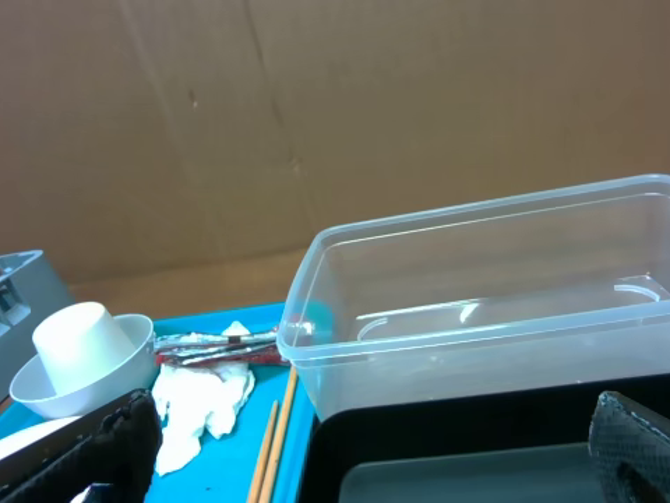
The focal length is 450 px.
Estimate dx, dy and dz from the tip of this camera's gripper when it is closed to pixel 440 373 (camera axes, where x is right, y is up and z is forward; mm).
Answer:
(57, -41, 179)

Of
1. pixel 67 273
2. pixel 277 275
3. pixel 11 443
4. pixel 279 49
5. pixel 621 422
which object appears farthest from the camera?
pixel 67 273

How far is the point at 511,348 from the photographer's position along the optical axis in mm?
258

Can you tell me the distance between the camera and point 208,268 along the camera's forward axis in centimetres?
67.5

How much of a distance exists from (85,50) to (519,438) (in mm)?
631

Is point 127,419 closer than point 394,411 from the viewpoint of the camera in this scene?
Yes

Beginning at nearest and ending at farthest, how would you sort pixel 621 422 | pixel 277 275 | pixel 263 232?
pixel 621 422, pixel 277 275, pixel 263 232

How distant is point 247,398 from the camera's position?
1.254ft

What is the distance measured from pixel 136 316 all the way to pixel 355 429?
278 mm

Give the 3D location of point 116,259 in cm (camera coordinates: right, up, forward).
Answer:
(-33.1, -1.2, 71.7)

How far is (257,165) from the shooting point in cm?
61.5

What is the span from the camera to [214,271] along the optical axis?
659 mm

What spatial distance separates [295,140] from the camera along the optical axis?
0.59 m

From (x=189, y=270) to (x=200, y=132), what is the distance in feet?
0.67

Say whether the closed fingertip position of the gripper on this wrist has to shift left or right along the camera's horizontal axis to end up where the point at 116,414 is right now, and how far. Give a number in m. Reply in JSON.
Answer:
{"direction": "left", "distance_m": 0.047}

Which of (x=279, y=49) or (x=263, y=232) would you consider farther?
(x=263, y=232)

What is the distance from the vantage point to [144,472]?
0.09 meters

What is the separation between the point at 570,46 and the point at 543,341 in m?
0.40

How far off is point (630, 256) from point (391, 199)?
0.30m

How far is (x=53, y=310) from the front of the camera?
0.57 meters

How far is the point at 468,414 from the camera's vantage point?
0.27 m

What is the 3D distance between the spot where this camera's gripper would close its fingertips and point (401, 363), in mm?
183

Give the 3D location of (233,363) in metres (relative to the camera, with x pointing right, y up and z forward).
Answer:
(-0.086, -0.097, 0.398)

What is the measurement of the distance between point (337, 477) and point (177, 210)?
1.581 ft

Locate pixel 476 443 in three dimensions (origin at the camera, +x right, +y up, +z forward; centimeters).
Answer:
(9.0, -12.1, 27.9)

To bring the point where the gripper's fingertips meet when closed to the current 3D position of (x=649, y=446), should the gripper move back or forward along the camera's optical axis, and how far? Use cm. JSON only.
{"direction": "back", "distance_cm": 2.4}

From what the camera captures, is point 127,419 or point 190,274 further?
point 190,274
